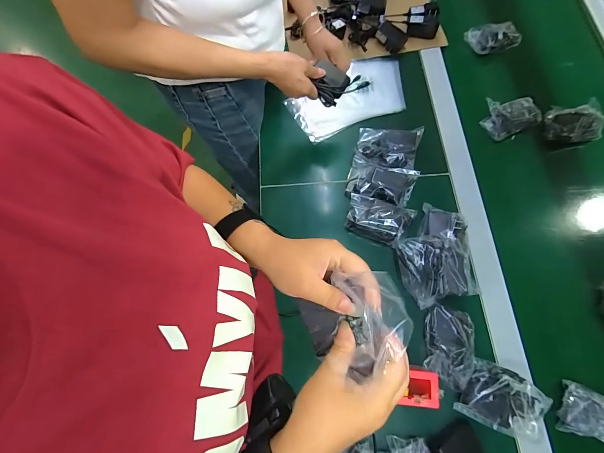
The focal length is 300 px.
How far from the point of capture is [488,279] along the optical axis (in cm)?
56.9

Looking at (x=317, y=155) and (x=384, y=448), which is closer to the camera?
(x=384, y=448)

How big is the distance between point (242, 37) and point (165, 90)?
0.174 metres

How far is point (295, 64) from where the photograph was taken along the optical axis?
50.9 cm

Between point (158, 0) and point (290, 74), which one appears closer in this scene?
point (158, 0)

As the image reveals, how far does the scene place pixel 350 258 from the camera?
0.279 meters

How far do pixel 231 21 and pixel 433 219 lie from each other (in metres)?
0.478

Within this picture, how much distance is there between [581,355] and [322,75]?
1.270 metres

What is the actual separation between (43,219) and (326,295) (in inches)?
8.30

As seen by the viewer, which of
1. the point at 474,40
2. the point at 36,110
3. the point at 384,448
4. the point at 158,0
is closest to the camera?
the point at 36,110

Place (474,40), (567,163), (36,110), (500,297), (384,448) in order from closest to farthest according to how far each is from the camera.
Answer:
(36,110)
(384,448)
(500,297)
(474,40)
(567,163)

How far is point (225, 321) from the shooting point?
0.744 feet

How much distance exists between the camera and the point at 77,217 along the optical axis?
169 millimetres

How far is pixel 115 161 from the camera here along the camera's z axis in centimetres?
19.9

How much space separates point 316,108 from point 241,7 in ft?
0.913

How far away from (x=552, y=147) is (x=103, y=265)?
0.862m

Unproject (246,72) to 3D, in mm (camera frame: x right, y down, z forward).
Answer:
(-89, -245, 489)

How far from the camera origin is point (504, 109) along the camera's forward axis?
648 millimetres

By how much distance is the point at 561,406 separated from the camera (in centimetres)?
47.8

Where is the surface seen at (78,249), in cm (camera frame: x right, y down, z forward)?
(-12.0, 1.2, 16.3)

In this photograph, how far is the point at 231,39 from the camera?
510 mm

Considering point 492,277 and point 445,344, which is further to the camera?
point 492,277

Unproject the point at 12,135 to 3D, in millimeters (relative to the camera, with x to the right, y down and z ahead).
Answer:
(-148, -46, 156)
